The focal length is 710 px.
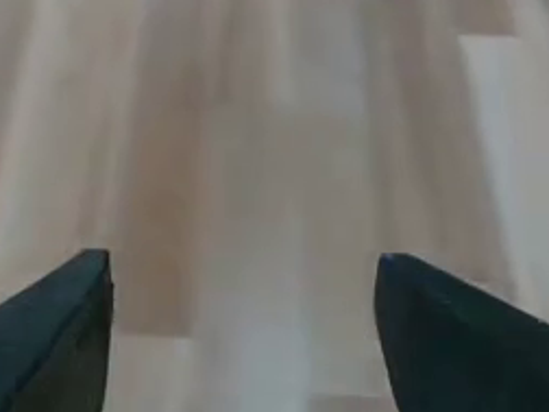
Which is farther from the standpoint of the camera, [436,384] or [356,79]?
[356,79]

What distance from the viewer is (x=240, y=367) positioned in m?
0.27

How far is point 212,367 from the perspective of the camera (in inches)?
10.48

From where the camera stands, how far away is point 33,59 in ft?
1.10

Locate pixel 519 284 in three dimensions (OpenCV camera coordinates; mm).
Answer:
(97, 31, 299)

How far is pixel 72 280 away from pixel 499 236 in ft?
0.82

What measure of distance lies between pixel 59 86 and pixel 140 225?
8.7 cm

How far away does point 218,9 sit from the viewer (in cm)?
36.5

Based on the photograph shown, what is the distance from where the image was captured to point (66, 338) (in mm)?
75

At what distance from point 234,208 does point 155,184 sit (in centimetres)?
3.6

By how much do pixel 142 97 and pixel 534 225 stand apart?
183mm

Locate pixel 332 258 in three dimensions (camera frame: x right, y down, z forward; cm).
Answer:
(2.3, 2.1, 29.6)

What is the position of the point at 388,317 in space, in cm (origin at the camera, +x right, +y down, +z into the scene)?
(1.6, 1.6, 10.5)

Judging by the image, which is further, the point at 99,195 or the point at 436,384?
the point at 99,195

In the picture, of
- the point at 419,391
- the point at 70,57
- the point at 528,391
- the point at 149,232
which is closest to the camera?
the point at 528,391

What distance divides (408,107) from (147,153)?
126 millimetres

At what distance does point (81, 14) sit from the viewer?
0.35m

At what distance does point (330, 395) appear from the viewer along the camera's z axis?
0.27 m

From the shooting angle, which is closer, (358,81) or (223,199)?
(223,199)

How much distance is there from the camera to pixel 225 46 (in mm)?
351

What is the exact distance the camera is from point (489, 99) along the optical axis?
0.35 m

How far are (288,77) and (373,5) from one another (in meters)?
0.07

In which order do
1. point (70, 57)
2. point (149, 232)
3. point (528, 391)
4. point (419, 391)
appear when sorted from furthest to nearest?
1. point (70, 57)
2. point (149, 232)
3. point (419, 391)
4. point (528, 391)
